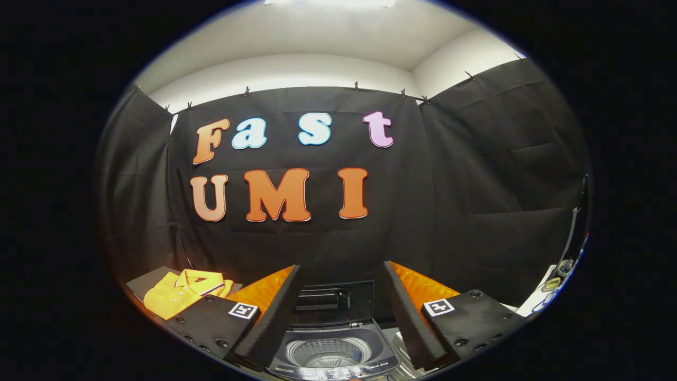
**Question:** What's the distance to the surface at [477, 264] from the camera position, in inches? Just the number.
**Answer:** 27.0

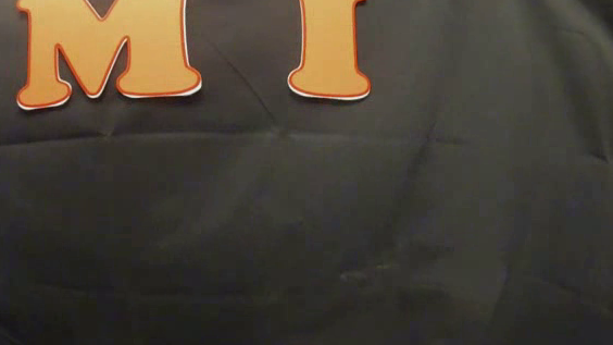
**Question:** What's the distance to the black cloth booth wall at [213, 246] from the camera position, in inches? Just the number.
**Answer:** 26.2

